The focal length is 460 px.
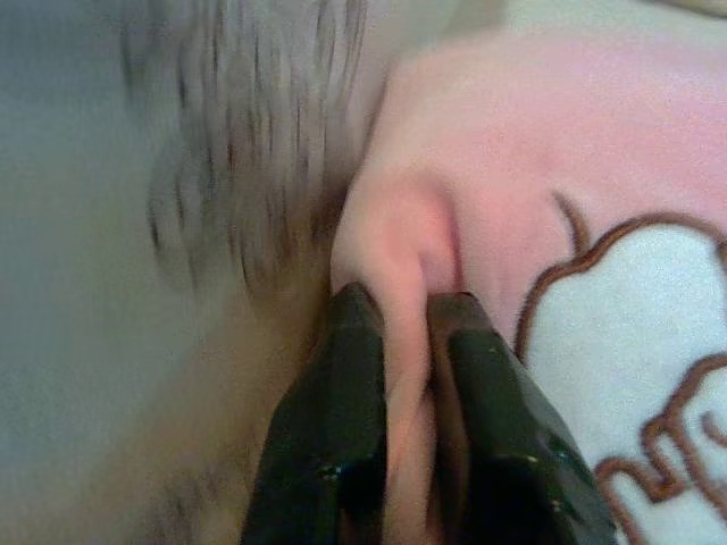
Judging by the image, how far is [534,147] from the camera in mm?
108

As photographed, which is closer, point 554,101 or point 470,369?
point 470,369

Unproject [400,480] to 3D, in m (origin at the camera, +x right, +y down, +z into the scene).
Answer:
(0.005, 0.032, 0.073)

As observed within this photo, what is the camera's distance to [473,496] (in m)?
0.062

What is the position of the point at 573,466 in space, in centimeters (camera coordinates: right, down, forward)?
(2.8, 2.6, 6.2)

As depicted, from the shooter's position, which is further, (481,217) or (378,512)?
(481,217)

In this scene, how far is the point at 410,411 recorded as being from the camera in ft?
0.254

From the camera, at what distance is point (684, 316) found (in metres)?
0.092

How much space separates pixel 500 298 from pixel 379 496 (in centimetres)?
5.0

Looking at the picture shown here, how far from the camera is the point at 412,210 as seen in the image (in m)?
0.098

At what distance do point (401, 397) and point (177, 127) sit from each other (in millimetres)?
62

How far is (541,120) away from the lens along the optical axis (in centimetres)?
11.3

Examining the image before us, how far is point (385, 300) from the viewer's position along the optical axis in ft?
0.290

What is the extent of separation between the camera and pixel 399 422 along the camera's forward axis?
0.076 meters

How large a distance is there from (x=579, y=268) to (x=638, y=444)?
0.035m

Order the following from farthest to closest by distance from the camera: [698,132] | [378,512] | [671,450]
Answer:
[698,132] → [671,450] → [378,512]

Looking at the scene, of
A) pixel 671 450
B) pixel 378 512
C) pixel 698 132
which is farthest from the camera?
pixel 698 132

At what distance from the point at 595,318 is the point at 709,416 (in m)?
0.026

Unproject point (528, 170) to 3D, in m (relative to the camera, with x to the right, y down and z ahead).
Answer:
(0.037, -0.024, 0.105)

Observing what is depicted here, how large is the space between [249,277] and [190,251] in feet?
0.060

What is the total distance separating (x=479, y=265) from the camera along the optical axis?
96 millimetres

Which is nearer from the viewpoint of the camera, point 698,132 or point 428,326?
point 428,326
